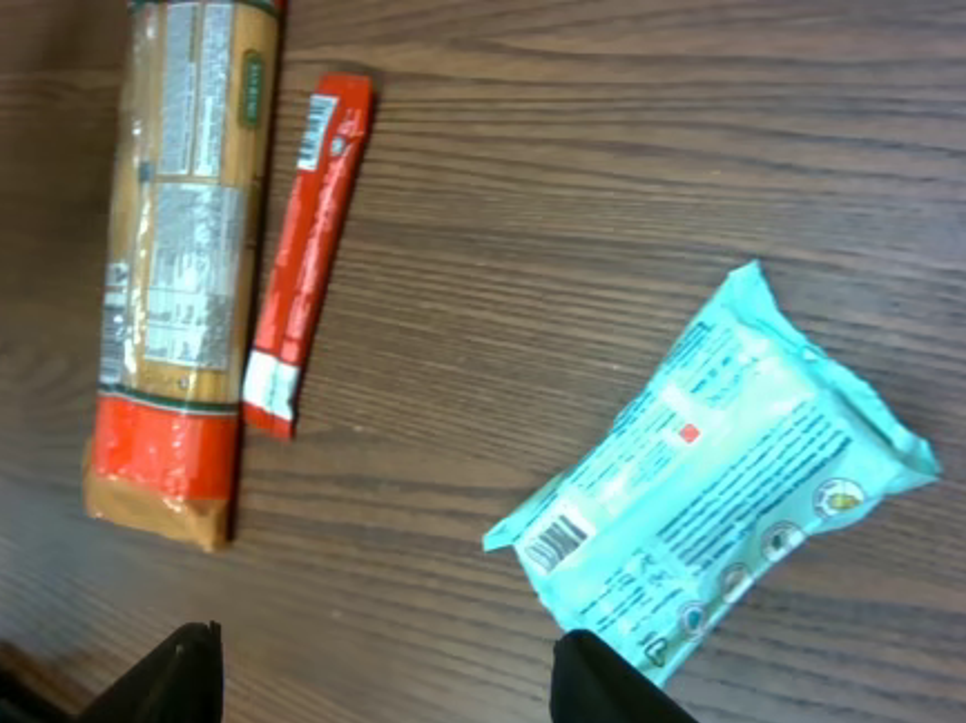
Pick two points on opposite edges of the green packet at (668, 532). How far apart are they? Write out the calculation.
Actual size: about 11.8 cm
Opposite edges: (566, 630), (843, 367)
Size in pixels = sqrt((843 - 566)^2 + (630 - 367)^2) = 382 px
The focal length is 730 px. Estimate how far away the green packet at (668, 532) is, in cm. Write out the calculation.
Distance from the camera = focal length * actual size / size in pixels = 730 * 11.8 / 382 = 22.5 cm
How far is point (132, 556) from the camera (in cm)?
38.6
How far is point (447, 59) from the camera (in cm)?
28.9
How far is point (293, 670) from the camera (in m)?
0.33
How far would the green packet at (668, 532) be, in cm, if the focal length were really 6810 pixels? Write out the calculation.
Distance from the camera = focal length * actual size / size in pixels = 6810 * 11.8 / 382 = 210.4 cm
